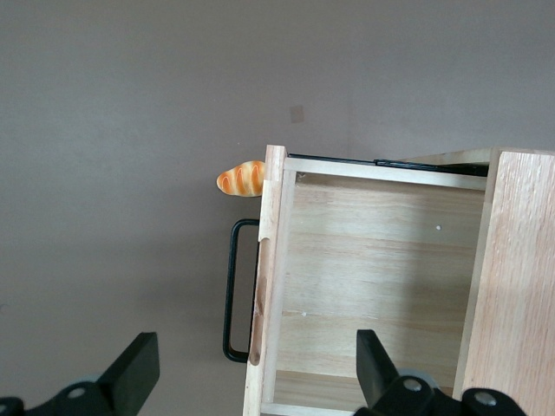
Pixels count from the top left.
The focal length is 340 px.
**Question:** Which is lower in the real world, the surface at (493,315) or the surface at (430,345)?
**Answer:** surface at (430,345)

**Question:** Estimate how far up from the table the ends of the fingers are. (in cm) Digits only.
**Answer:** 47.2

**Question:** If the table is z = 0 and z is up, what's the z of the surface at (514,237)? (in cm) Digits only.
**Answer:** 33.0

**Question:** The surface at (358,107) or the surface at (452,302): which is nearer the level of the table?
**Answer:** surface at (358,107)

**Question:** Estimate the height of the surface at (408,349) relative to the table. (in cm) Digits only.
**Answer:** 21.1

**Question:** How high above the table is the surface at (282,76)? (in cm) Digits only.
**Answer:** 0.0

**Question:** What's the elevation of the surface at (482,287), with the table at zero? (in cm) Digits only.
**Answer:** 33.0

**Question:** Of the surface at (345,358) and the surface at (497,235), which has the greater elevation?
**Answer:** surface at (497,235)

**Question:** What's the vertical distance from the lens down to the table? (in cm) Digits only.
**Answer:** 62.8

